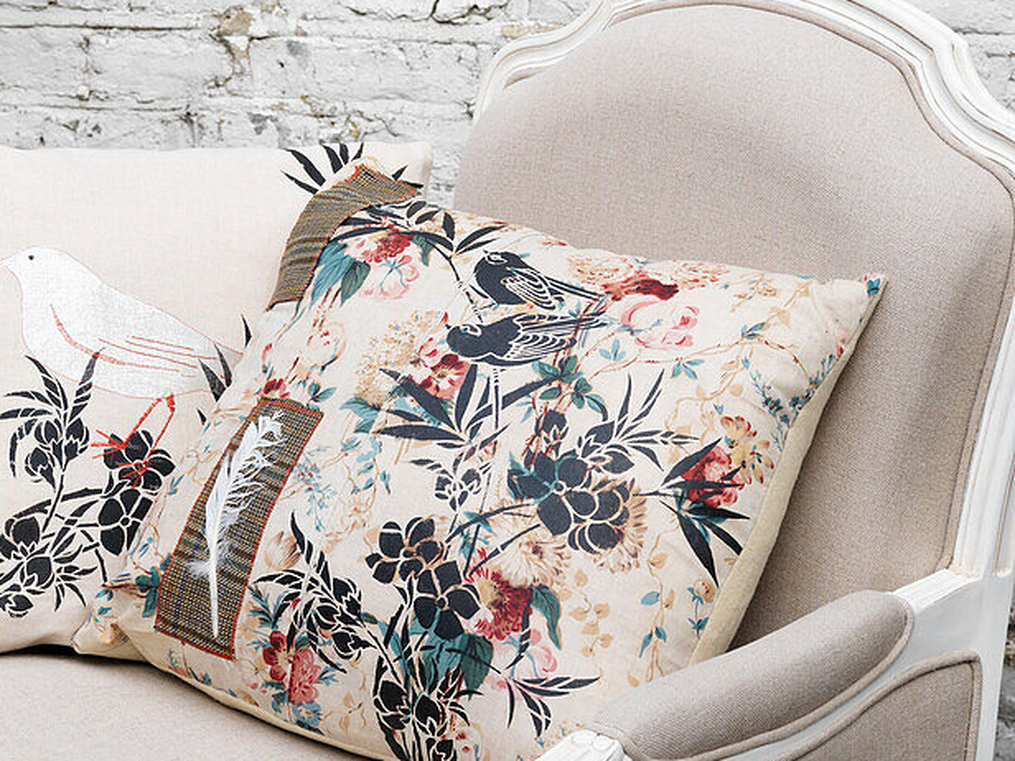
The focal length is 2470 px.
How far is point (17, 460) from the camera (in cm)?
185.9
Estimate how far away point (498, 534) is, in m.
1.627
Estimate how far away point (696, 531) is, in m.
1.606
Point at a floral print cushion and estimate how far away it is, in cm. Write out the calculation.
Position in the image: (478, 485)
Edges: (81, 648), (875, 300)
Size in pixels = sqrt((875 - 81)^2 + (648 - 300)^2) = 867 px
Physical size: about 58.4 cm
Distance = focal length * physical size / size in pixels = 2470 * 58.4 / 867 = 166.4 cm
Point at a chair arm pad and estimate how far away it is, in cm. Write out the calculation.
Position in the image: (757, 684)
Edges: (622, 745), (908, 618)
Size in pixels = sqrt((908 - 622)^2 + (745 - 618)^2) = 313 px
Physical size: about 19.4 cm
Distance = focal length * physical size / size in pixels = 2470 * 19.4 / 313 = 153.1 cm
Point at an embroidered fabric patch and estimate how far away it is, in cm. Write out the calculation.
Position in the image: (231, 526)
Edges: (182, 643), (287, 399)
Size in pixels = sqrt((287 - 182)^2 + (643 - 399)^2) = 266 px
Physical size: about 18.7 cm
Distance = focal length * physical size / size in pixels = 2470 * 18.7 / 266 = 173.6 cm
